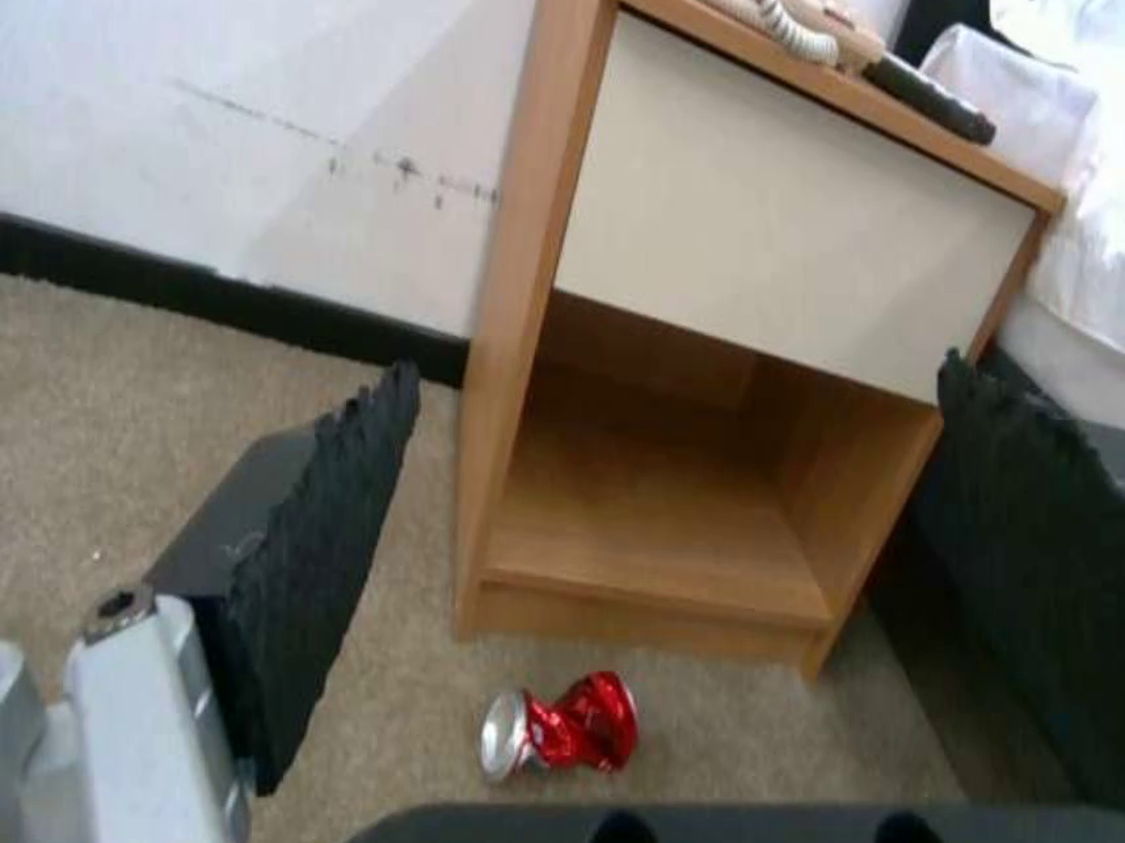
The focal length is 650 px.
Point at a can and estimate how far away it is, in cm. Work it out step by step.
Position in the image: (565, 726)
Opposite edges: (479, 733), (637, 718)
Apparent span = √((637 - 479)² + (733 - 718)²) = 159 px
Actual span ≈ 13.0 cm
Distance = focal length × actual span / apparent span = 650 × 13.0 / 159 = 53.1 cm
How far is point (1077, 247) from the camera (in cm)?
47.5
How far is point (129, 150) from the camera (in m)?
0.663
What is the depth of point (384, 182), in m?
0.725
